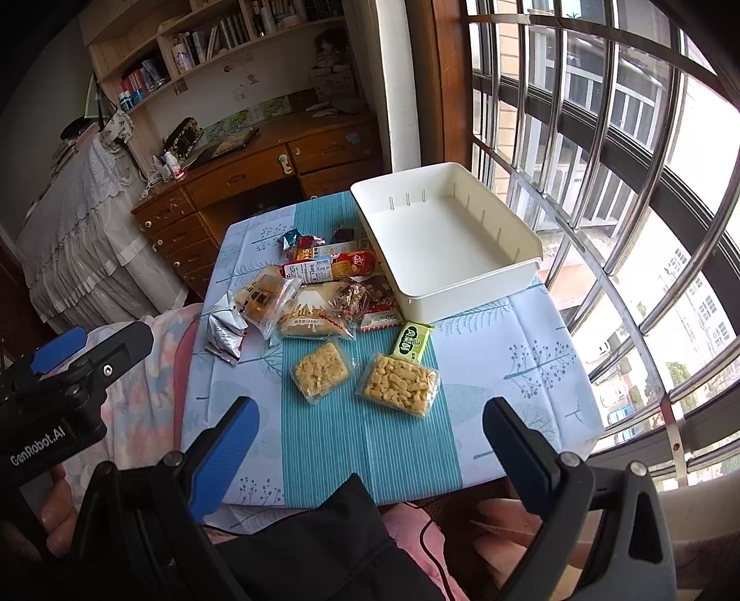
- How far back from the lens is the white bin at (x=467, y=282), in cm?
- Approximately 35.1 cm.
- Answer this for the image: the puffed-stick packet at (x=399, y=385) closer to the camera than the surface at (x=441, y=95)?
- Yep.
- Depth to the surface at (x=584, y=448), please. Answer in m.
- Approximately 0.278 m.
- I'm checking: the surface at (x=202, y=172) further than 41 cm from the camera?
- Yep.
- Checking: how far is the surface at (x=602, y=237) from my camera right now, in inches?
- Approximately 13.8 in.
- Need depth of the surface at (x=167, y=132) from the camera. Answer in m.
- Approximately 1.044 m.
